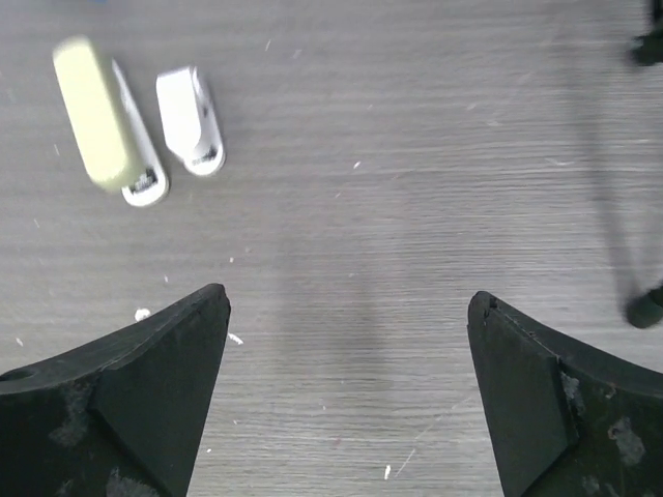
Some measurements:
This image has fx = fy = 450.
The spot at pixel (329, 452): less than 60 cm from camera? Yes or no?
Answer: Yes
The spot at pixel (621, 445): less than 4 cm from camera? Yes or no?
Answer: No
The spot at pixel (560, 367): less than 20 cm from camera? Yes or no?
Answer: Yes
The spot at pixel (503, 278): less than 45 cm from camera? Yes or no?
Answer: Yes
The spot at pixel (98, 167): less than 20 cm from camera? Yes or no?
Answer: No
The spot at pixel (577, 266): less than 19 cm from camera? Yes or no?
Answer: No
